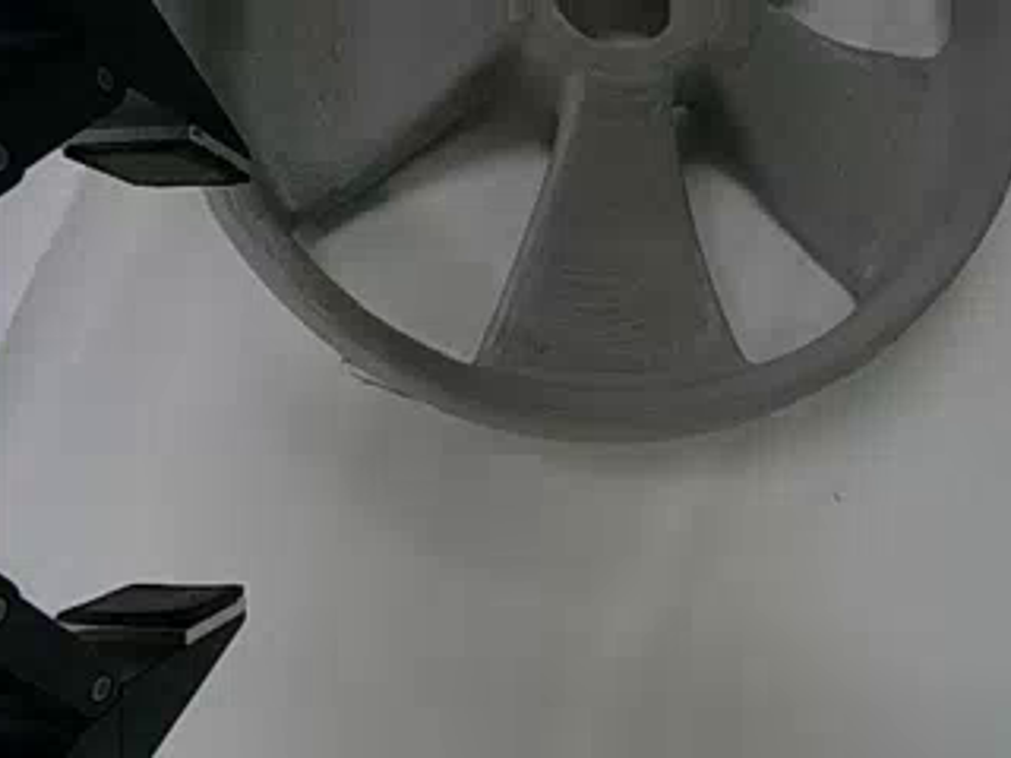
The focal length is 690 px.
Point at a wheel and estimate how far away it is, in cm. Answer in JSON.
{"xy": [870, 137], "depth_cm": 24.8}
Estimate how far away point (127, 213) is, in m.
0.245
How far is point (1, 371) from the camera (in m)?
0.236
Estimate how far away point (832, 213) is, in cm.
25.1
